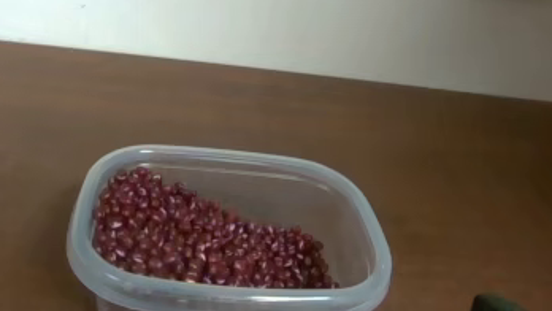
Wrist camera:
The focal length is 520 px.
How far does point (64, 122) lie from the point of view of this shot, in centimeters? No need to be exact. It's about 45cm away.
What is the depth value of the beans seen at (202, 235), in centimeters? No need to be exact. 27cm or so.
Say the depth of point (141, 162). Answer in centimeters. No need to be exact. It's roughly 30cm from the lens.
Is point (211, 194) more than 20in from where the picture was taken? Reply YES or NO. NO
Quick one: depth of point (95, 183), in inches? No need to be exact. Somewhere near 11in.
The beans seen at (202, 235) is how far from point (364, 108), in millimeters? Somewhere around 369mm.
